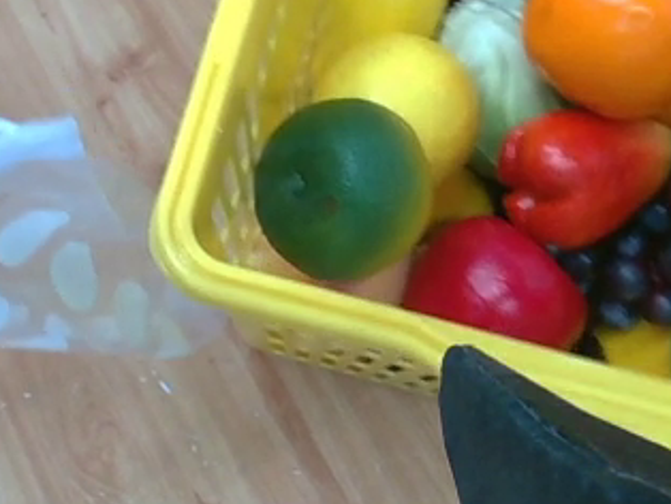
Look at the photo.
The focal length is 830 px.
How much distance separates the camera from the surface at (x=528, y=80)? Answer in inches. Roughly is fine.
16
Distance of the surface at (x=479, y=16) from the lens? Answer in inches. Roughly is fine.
17
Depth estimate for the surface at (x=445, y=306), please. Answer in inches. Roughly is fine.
15
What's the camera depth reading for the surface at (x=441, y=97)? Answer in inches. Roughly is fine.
15
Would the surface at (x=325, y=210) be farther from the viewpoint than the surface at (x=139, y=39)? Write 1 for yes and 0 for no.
0
